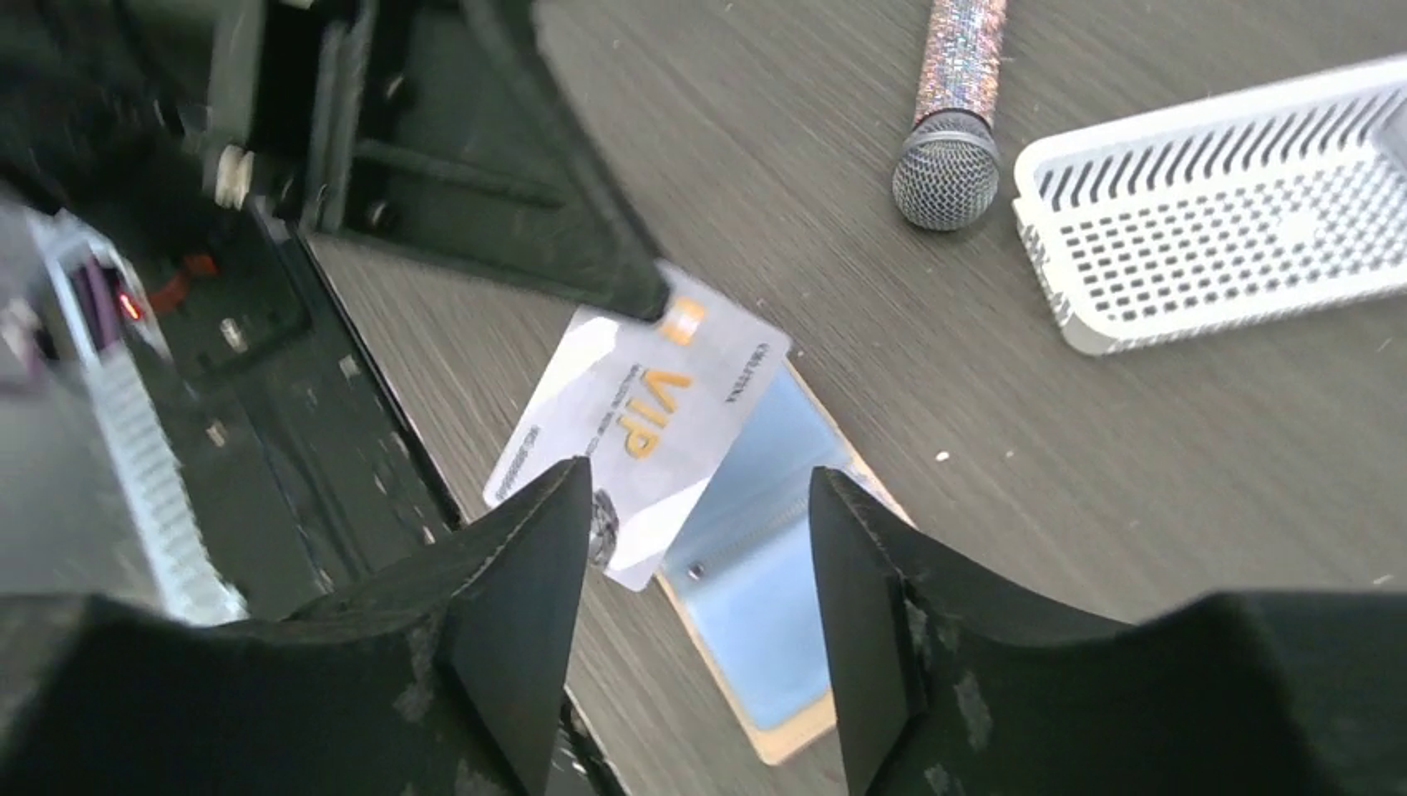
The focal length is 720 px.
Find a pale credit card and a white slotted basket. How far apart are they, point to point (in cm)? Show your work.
Pale credit card: at (647, 393), depth: about 19.3 cm
White slotted basket: at (1213, 208), depth: about 34.8 cm
Difference across the image: about 28.0 cm
Depth difference = 34.8 - 19.3 = 15.5 cm
Total distance = sqrt(difference across the image^2 + depth difference^2) = sqrt(28.0^2 + 15.5^2) = 32.0 cm
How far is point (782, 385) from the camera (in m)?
0.330
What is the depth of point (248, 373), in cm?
36.7
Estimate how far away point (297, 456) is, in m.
0.348
